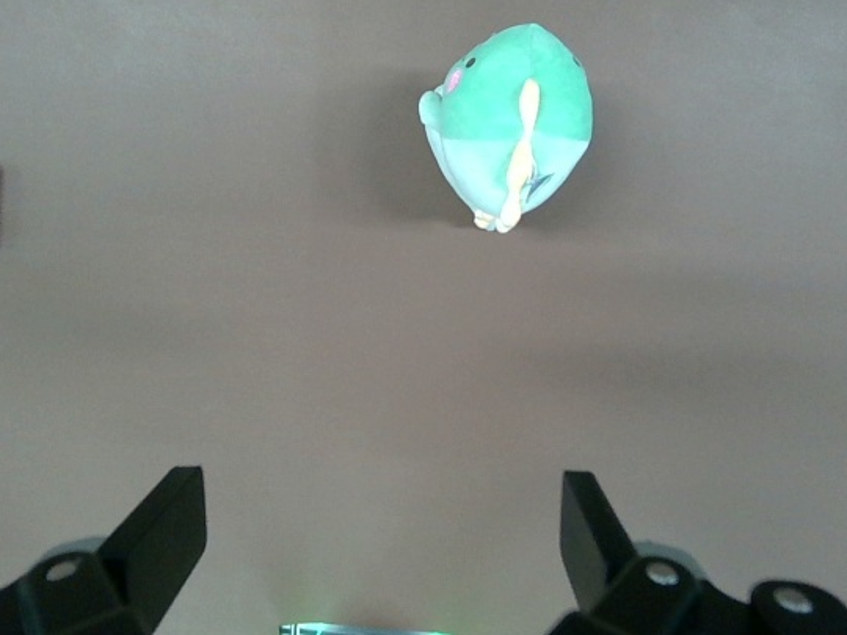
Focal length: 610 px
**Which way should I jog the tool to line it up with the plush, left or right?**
right

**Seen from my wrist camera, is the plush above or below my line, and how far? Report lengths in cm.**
12.3 up

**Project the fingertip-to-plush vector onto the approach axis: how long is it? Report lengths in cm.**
23.0

